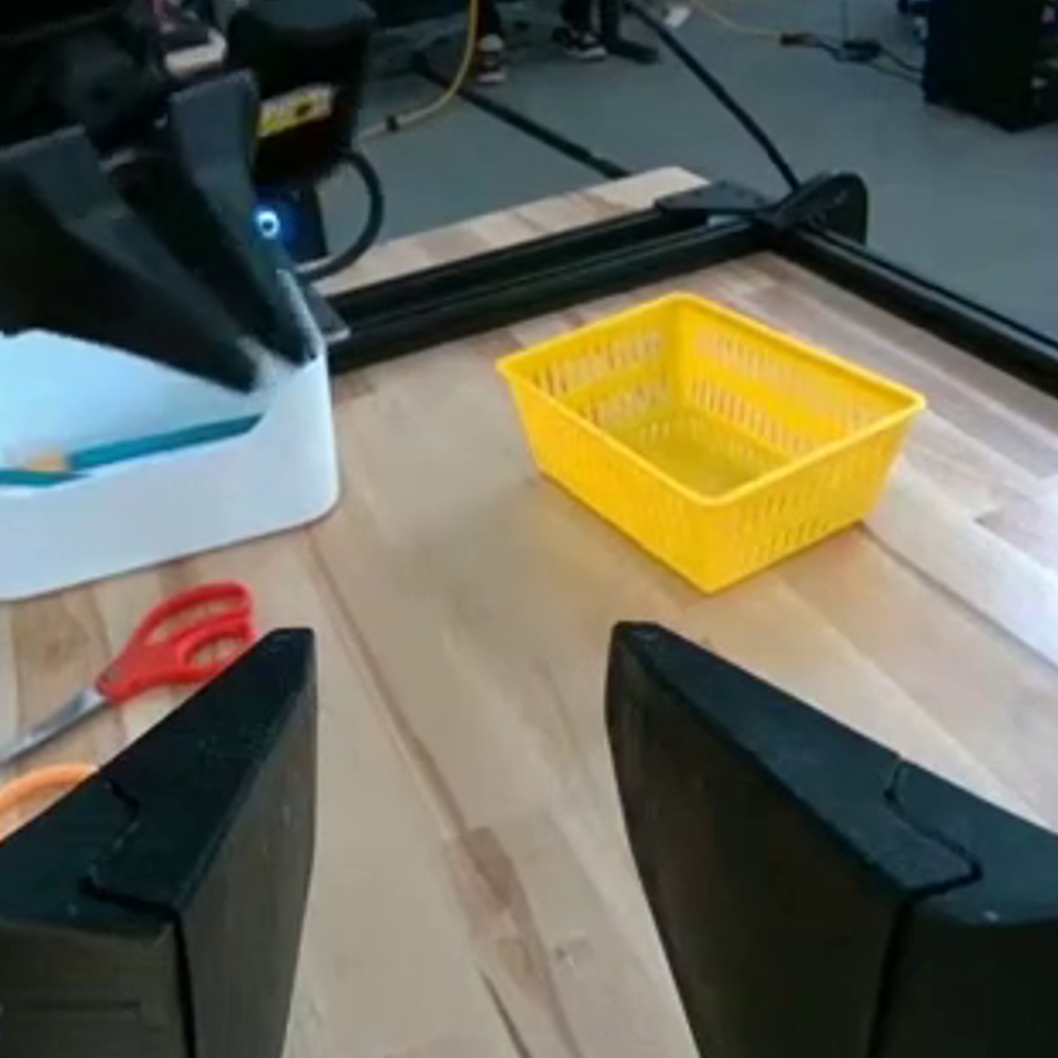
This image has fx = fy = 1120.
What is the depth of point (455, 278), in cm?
71.3
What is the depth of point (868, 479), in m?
0.440
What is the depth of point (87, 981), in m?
0.046
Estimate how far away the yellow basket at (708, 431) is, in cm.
49.4
